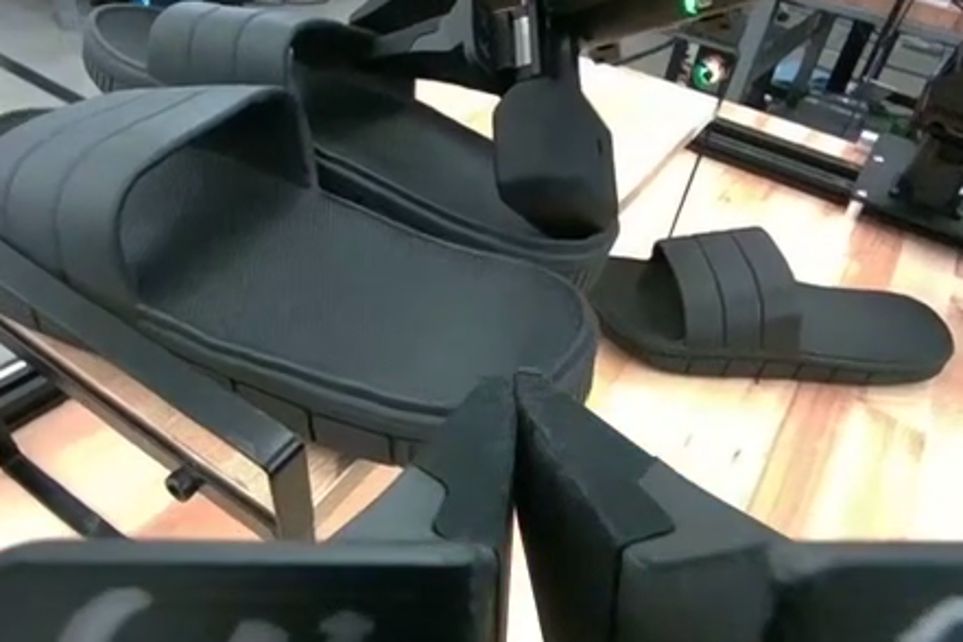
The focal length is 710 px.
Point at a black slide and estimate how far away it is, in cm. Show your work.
Location: (706, 308)
Endpoints: (768, 377), (776, 246)
Span in the image = √((776 − 768)² + (377 − 246)²) = 131 px
Real span ≈ 8.8 cm
Distance from the camera = focal length × real span / span in the image = 710 × 8.8 / 131 = 47.7 cm
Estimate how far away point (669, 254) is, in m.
0.49
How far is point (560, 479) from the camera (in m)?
0.08
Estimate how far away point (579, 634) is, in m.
0.07
